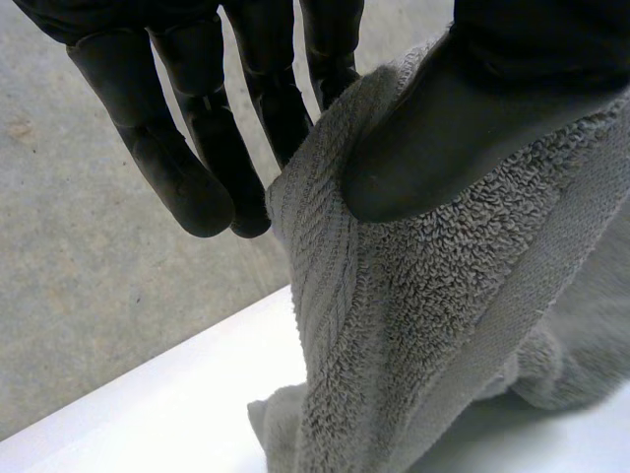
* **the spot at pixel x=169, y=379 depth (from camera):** 53.5 cm
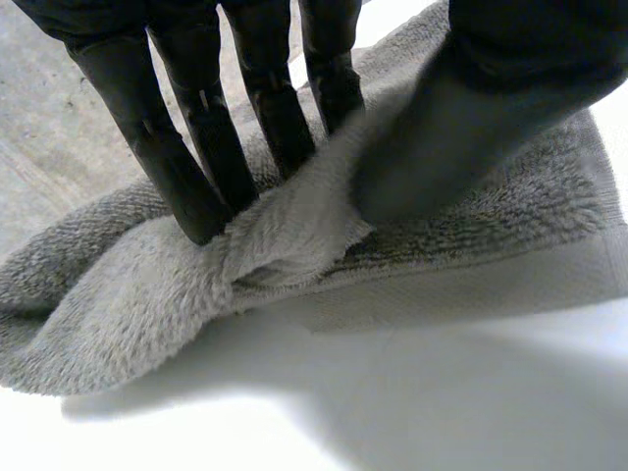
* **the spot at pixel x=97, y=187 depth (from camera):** 54.7 cm
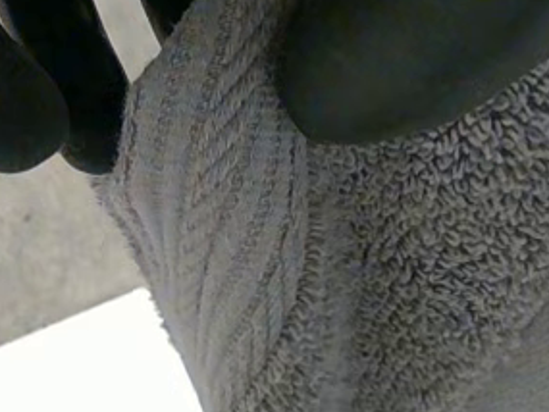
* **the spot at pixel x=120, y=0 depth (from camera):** 68.2 cm
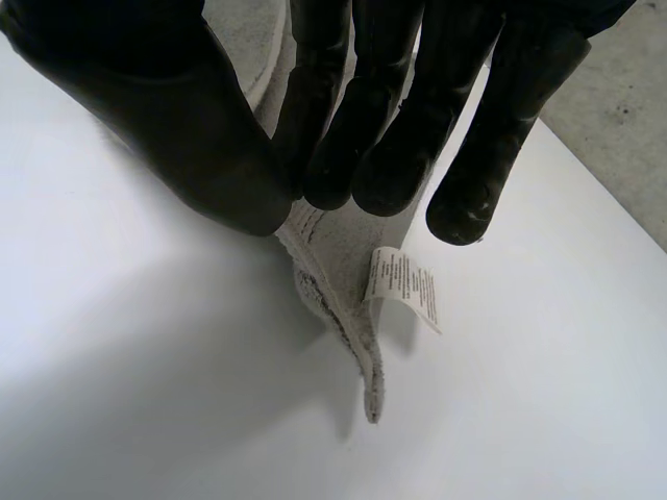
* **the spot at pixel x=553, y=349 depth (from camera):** 28.7 cm
